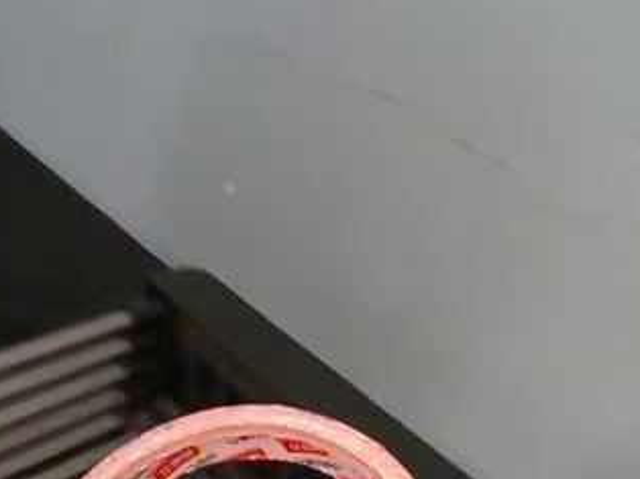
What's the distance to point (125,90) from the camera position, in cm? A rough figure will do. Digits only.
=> 58
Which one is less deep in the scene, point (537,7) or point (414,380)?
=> point (537,7)
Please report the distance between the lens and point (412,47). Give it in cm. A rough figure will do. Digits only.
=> 40
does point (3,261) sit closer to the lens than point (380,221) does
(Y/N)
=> N
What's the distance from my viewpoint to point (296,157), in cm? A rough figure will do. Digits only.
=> 47
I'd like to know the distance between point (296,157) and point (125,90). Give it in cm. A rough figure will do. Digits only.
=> 17
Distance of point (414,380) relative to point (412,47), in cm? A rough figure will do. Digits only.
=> 18
